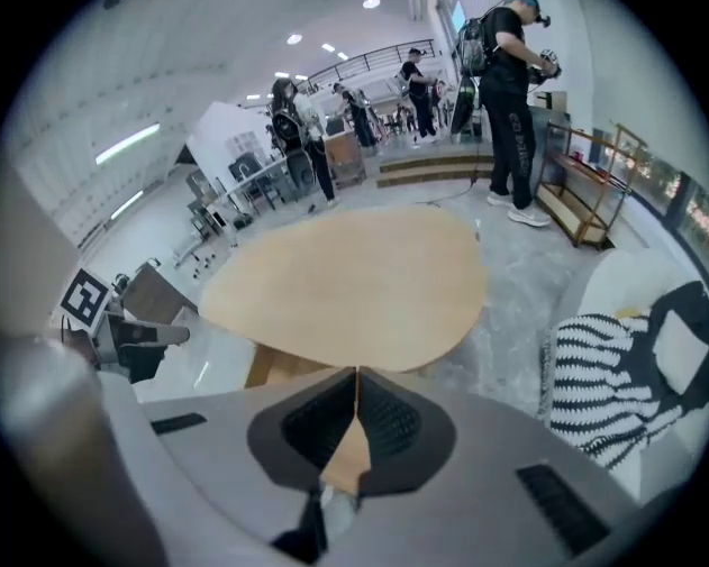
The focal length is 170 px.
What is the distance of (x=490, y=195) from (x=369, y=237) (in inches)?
57.98

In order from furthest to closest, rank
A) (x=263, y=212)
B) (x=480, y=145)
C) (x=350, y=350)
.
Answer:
(x=263, y=212), (x=480, y=145), (x=350, y=350)

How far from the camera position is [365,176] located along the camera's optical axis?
7.948 feet

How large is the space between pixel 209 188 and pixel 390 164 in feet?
15.475

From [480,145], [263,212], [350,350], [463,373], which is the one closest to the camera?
[350,350]

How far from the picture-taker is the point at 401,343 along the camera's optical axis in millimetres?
233

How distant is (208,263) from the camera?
8.071ft

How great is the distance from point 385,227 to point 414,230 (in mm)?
82

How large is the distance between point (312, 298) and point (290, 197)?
11.041 feet

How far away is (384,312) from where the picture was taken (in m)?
0.276

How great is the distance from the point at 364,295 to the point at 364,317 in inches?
1.81

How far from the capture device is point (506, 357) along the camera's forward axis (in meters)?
0.474

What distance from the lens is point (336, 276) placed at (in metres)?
0.375

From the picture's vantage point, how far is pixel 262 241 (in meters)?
0.706

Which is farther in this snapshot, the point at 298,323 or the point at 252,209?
the point at 252,209

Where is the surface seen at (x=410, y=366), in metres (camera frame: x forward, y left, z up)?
(0.206, -0.075, -0.111)

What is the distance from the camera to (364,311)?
0.292 m

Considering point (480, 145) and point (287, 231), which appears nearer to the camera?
point (287, 231)

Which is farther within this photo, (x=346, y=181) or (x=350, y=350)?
(x=346, y=181)

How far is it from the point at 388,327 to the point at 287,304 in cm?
23.5

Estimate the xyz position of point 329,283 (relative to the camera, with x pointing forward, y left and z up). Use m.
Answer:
(0.369, 0.054, 0.000)

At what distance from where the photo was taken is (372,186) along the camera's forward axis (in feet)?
6.762

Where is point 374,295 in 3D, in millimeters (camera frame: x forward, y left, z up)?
(307, -37, -23)
